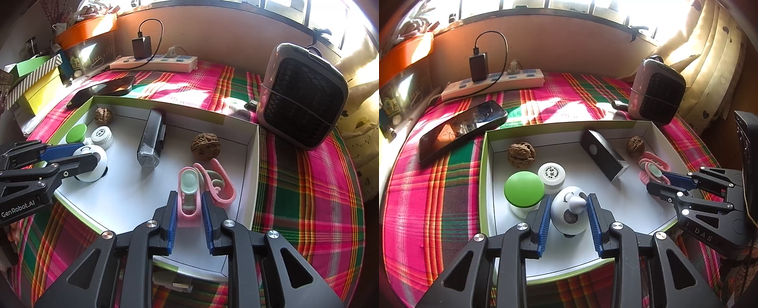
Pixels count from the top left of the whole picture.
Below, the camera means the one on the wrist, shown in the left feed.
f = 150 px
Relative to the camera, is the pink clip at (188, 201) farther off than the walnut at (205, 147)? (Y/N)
N.
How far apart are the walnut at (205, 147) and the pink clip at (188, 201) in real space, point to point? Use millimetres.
54 millimetres
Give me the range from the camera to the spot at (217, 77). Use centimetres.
Approximately 29.5 centimetres.
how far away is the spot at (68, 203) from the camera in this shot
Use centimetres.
Approximately 11.7 centimetres.
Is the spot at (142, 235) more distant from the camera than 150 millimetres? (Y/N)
N.
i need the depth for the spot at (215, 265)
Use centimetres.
Around 9.6 centimetres.
